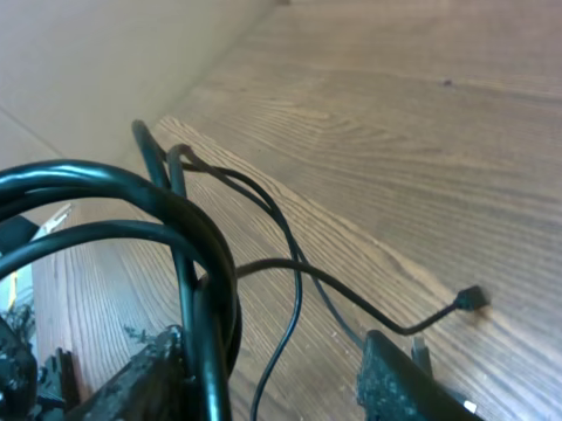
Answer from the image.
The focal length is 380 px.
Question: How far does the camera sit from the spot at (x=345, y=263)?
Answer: 377 mm.

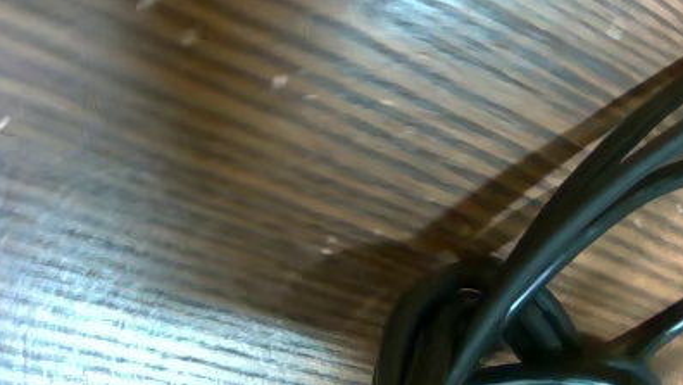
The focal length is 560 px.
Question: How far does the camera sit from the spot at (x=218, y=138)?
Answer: 91 mm.

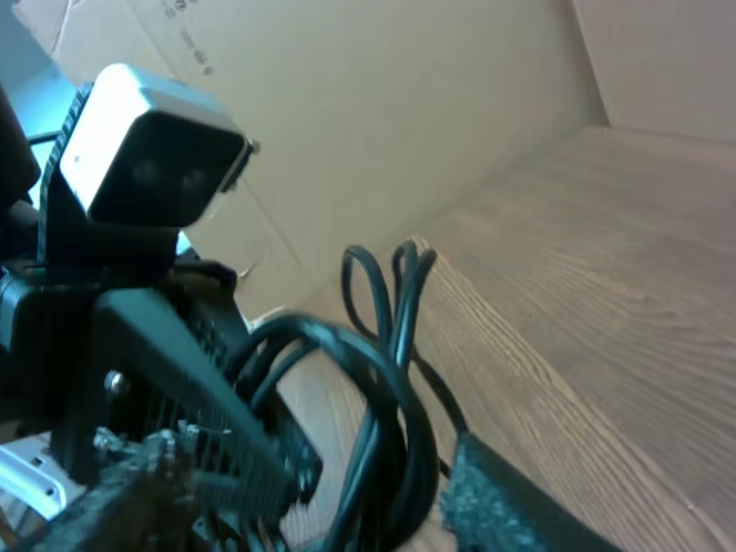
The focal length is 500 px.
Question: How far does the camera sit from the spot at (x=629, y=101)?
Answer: 822 mm.

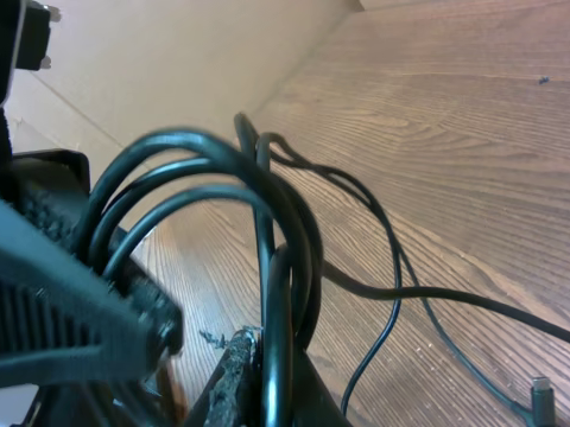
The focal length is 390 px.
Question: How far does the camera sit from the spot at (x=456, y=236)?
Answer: 378 mm.

